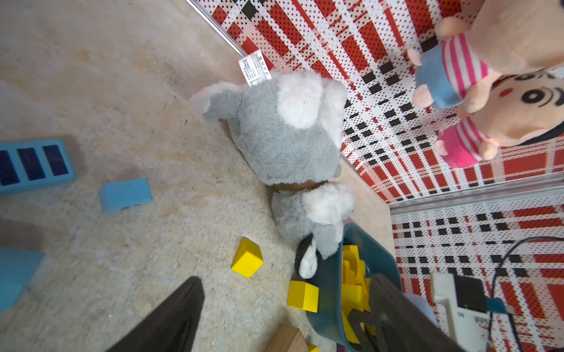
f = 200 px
the yellow wedge near (247,257) grip opening (cm): 3.3
the yellow cube near (303,296) z-depth (cm): 26.2
